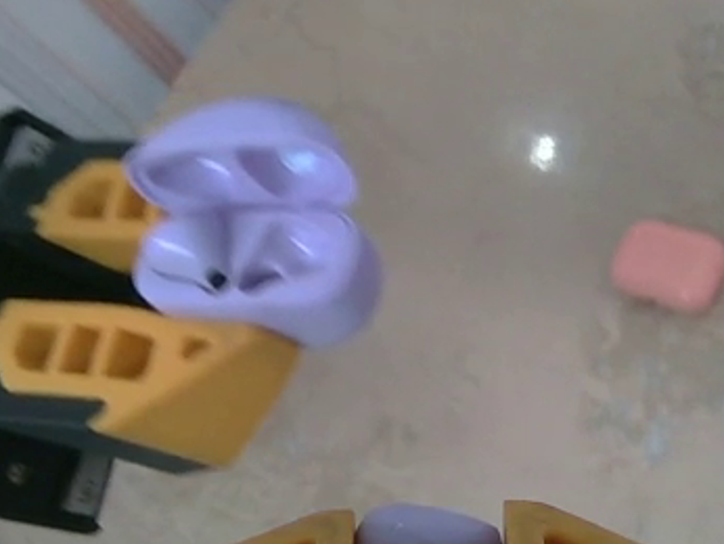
How wide must the gripper open to fit around the purple case located at 256,243? In metres, please. -> 0.039
What is the distance between the camera and the purple case located at 256,243? In metres, please. -> 0.157
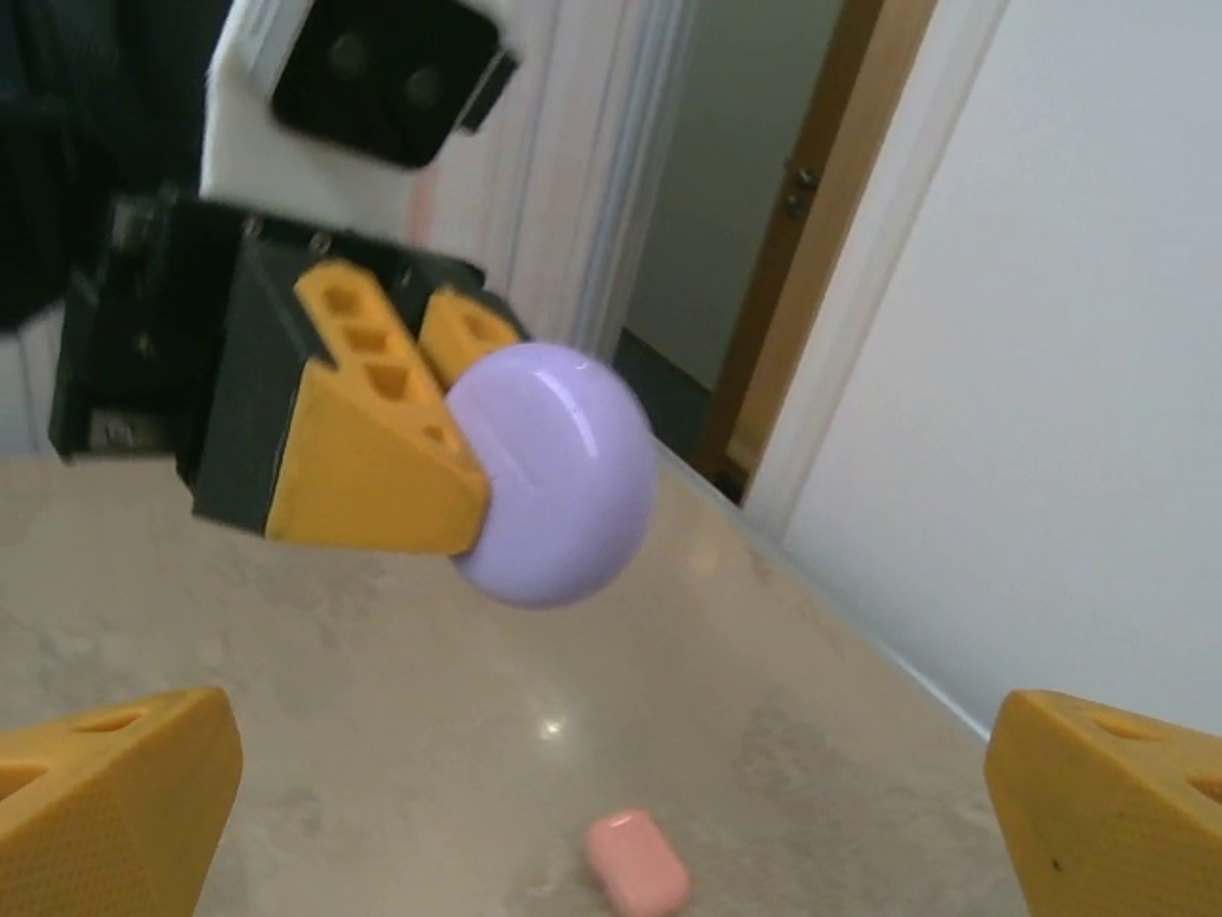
How wide must the gripper open to fit around the purple earbud located at 554,425? In metres, please. -> 0.030
What is the distance between the camera and the purple earbud located at 554,425? In metres, please. -> 0.130
